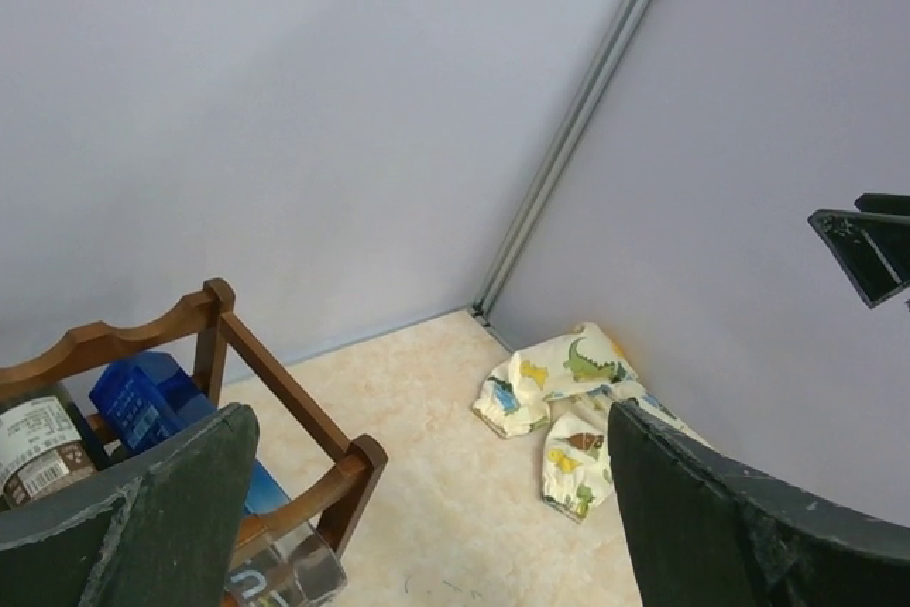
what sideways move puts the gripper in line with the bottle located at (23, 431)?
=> left by 30.7 centimeters
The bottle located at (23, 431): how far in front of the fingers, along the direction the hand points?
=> about 15.8 centimeters
